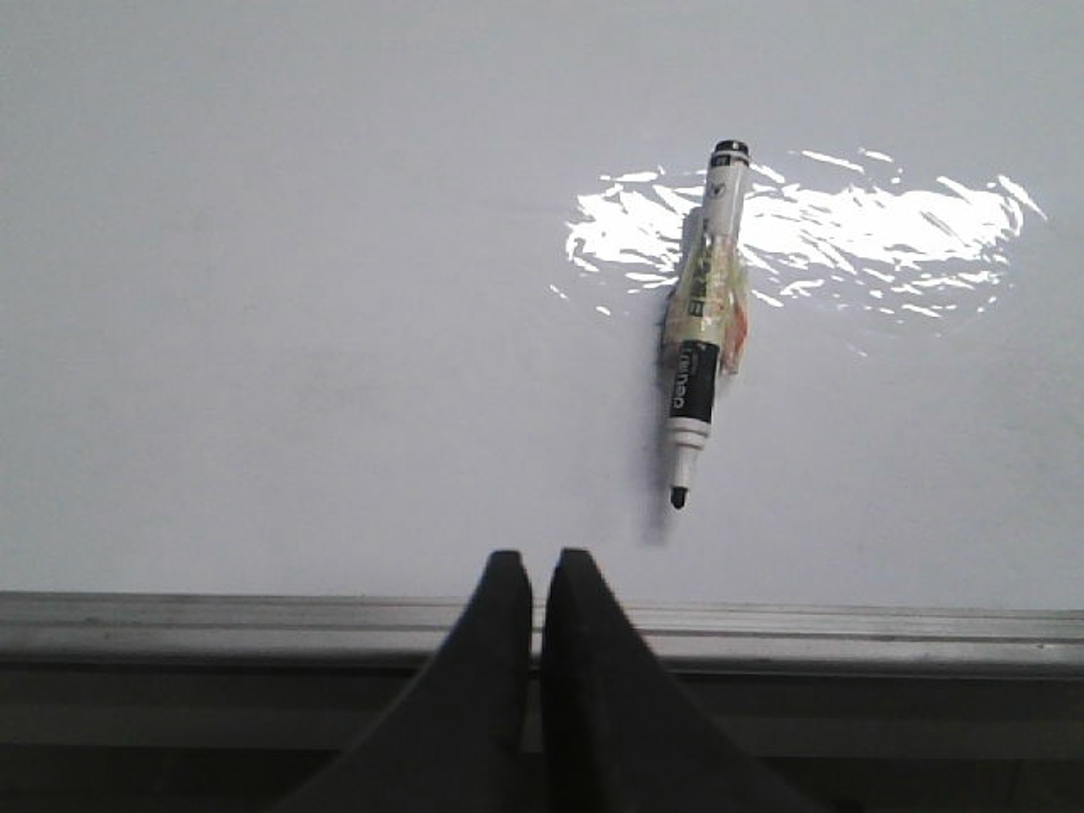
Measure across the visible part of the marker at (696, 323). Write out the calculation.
Actual size ≈ 2.9 cm
Edges: (666, 323), (746, 324)
Apparent size = √((746 - 666)² + (324 - 323)²) = 80 px
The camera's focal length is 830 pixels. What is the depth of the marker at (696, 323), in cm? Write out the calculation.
Distance = focal length · actual size / apparent size = 830 · 2.9 / 80 = 30.1 cm
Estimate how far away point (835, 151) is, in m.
0.33
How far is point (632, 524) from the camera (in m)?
0.28
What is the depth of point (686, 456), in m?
0.27
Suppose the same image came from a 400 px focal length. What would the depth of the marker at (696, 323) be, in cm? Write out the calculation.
Distance = focal length · actual size / apparent size = 400 · 2.9 / 80 = 14.5 cm
